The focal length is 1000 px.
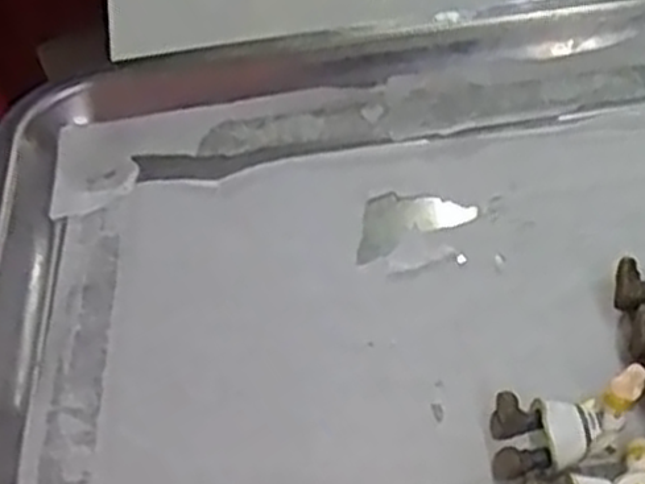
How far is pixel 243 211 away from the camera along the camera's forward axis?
15.67 inches

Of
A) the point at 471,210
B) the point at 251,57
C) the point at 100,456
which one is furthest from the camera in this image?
the point at 251,57

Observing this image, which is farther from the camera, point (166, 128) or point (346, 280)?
point (166, 128)

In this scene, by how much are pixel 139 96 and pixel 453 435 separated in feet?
0.689

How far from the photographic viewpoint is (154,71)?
444 mm

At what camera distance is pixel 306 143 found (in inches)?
16.61

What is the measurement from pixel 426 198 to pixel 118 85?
14.4 cm

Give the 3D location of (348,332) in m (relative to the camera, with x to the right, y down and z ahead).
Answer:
(0.009, 0.032, 0.349)

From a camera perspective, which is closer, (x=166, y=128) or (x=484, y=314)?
(x=484, y=314)

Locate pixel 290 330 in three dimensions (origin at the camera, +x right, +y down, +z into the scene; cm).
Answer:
(-1.1, 3.1, 35.5)

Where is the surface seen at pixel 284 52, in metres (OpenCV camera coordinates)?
(-0.015, -0.078, 0.430)

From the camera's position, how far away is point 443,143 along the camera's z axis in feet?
1.318

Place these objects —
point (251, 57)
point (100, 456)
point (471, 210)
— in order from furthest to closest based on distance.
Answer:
point (251, 57) → point (471, 210) → point (100, 456)

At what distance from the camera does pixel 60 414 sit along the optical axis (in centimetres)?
35.5

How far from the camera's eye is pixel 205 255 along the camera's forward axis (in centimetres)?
38.7

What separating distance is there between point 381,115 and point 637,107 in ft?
0.348

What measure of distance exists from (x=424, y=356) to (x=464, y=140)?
10.4 cm

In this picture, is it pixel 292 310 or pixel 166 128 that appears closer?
pixel 292 310

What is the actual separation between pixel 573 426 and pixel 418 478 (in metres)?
0.052

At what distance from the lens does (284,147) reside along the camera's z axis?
0.424 meters

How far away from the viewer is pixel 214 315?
14.46 inches

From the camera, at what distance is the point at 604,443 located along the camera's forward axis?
291mm

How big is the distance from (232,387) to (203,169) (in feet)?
0.355
